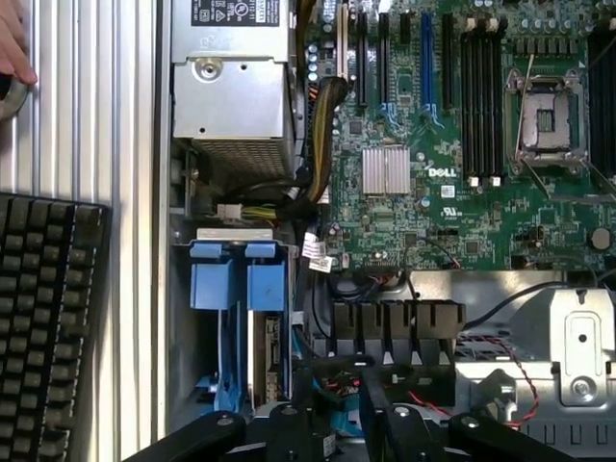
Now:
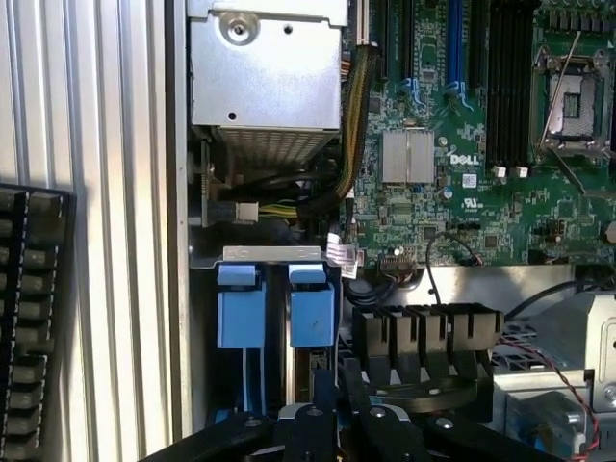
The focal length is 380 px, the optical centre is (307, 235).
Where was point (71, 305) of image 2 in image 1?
[104, 297]
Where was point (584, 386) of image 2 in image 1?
[551, 378]
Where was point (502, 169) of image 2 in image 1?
[475, 179]
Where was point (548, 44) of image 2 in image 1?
[518, 68]
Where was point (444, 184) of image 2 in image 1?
[423, 194]
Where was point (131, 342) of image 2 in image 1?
[151, 332]
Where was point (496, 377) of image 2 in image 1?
[458, 365]
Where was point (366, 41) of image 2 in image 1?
[345, 75]
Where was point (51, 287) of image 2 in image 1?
[89, 281]
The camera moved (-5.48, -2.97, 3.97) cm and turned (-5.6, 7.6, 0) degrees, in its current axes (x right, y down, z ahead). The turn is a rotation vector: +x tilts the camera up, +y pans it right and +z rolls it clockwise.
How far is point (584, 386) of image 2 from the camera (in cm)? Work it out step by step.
Match in image 1: (551, 378)
Lens distortion: small
Corrected for the turn = (551, 378) rotated by (5.6, -7.6, 0) degrees = (479, 329)
Shift in x = 479 - 584 = -105 px
Pixels from centre = 479 - 307 = 172 px
Depth = (focal length * move right - pixels from centre * move ahead) / shift = (380 * (-5.48) - 172 * 3.97) / (-105) = (-2082.4 - 682.84) / (-105) = -2765.24 / (-105) = 26.3 cm
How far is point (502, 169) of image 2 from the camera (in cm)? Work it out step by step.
Match in image 1: (475, 179)
Lens distortion: small
Corrected for the turn = (475, 179) rotated by (5.6, -7.6, 0) degrees = (420, 144)
Shift in x = 420 - 502 = -82 px
Pixels from centre = 420 - 307 = 113 px
Depth = (focal length * move right - pixels from centre * move ahead) / shift = (380 * (-5.48) - 113 * 3.97) / (-82) = (-2082.4 - 448.61) / (-82) = -2531.01 / (-82) = 30.9 cm
